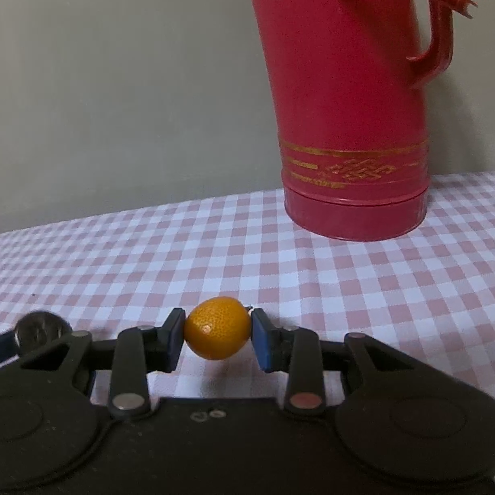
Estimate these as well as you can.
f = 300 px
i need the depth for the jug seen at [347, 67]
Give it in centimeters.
16.3

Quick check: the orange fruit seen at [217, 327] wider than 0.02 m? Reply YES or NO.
YES

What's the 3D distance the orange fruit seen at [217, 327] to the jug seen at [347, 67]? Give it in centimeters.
18.0

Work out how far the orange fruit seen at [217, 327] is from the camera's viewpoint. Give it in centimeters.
12.3

